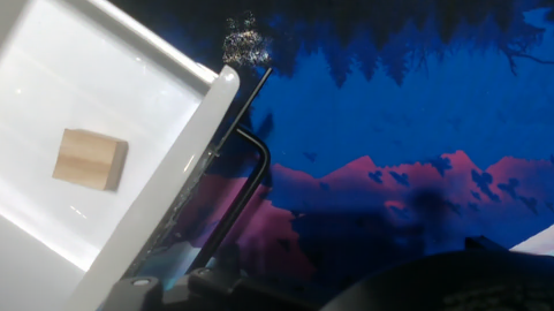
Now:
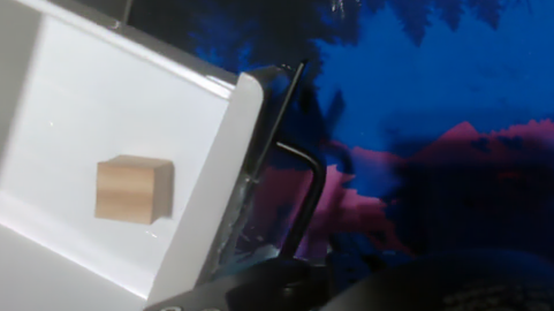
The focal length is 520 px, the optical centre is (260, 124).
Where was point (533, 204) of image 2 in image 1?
[410, 231]
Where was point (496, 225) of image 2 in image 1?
[380, 245]
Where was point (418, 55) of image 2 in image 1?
[339, 95]
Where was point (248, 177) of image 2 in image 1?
[211, 152]
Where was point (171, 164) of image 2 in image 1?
[126, 143]
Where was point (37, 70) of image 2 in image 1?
[16, 42]
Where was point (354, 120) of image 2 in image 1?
[279, 140]
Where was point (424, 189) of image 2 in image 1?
[327, 207]
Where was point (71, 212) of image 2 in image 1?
[21, 175]
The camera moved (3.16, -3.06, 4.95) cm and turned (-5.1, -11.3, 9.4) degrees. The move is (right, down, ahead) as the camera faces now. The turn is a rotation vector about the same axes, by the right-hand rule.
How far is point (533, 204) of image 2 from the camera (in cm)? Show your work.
In image 1: (410, 231)
Lens distortion: small
With the camera's turn undone = (410, 231) rotated by (5.1, 11.3, -9.4) degrees = (540, 154)
Disparity in y = 154 - 204 = -50 px
Pixels from centre = 154 - 124 = 30 px
Depth = (focal length · move down - pixels from centre · move ahead) / disparity = (520 · (-3.06) - 30 · 4.95) / (-50) = (-1591.2 - 148.5) / (-50) = -1739.7 / (-50) = 34.8 cm
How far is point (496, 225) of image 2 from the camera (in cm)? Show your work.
In image 1: (380, 245)
Lens distortion: small
With the camera's turn undone = (380, 245) rotated by (5.1, 11.3, -9.4) degrees = (507, 173)
Disparity in y = 173 - 225 = -52 px
Pixels from centre = 173 - 124 = 49 px
Depth = (focal length · move down - pixels from centre · move ahead) / disparity = (520 · (-3.06) - 49 · 4.95) / (-52) = (-1591.2 - 242.55) / (-52) = -1833.75 / (-52) = 35.3 cm
